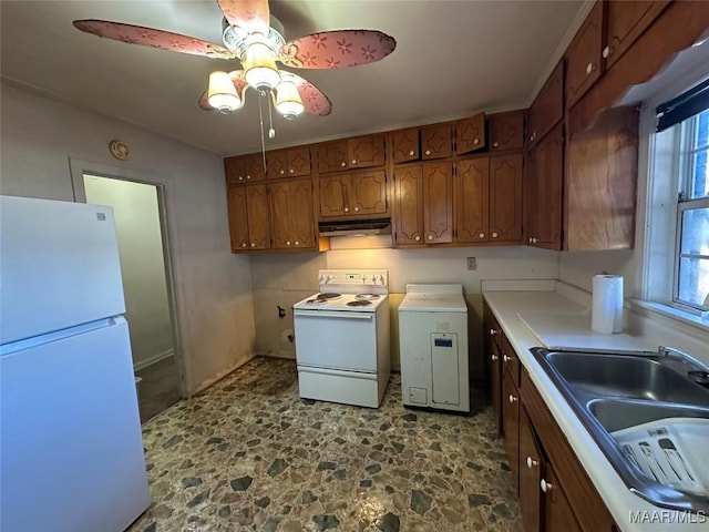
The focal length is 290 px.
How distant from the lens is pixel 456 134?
2457 mm

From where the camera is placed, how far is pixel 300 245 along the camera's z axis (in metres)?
3.05

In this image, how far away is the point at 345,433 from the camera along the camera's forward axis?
222 cm

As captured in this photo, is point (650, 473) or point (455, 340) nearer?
point (650, 473)

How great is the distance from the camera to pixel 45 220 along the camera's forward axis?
1.26 meters

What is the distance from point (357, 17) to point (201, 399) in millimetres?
3196

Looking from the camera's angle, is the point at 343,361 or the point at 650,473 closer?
the point at 650,473

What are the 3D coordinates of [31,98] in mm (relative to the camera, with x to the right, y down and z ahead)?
(-1985, -1032, 1770)

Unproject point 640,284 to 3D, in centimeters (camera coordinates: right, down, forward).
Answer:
(143, 9, 144)

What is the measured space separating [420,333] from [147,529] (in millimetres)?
2032

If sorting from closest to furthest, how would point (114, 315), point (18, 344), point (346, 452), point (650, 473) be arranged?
point (650, 473) < point (18, 344) < point (114, 315) < point (346, 452)

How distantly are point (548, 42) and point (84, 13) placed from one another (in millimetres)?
2222

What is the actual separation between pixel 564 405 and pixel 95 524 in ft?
7.01

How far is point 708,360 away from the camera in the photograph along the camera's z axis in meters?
1.04

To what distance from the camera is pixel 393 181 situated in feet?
8.79

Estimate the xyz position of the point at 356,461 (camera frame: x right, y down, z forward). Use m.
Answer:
(0.01, 1.32, 1.94)

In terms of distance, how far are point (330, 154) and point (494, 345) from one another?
2221mm

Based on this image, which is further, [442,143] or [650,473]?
[442,143]

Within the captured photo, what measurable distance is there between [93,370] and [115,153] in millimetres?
1706

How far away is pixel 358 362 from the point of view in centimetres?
253

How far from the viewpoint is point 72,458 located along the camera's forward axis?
1.30 m

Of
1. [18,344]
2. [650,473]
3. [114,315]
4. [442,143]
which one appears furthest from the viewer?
[442,143]

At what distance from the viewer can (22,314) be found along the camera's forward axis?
1174 mm
